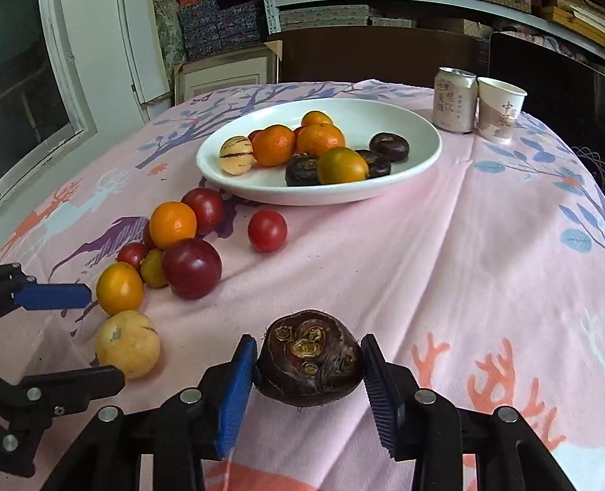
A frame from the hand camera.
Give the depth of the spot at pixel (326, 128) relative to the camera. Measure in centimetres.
The spot at pixel (326, 128) sits about 25.7 centimetres away.
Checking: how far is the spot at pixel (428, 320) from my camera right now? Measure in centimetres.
I'd estimate 14.9 centimetres.
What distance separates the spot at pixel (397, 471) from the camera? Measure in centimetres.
9.4 centimetres, roughly.
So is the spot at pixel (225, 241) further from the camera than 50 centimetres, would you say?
No
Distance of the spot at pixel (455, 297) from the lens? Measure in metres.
Estimated at 0.157 metres.
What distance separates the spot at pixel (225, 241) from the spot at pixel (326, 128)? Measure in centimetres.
~14.0 centimetres
